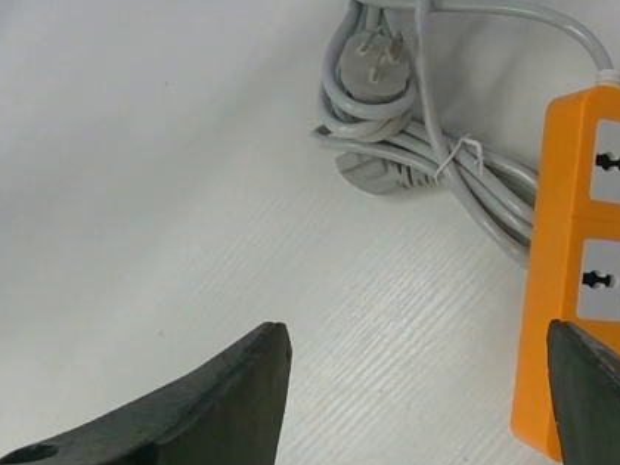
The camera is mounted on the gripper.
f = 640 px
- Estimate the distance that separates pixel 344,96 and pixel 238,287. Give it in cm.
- 14.1 cm.
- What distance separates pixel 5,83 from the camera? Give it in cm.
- 54.1 cm.
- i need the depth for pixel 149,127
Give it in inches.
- 18.1 in.
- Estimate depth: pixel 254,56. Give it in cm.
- 43.2 cm.
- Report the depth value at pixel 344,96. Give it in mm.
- 320 mm.
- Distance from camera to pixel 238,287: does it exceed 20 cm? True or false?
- True.
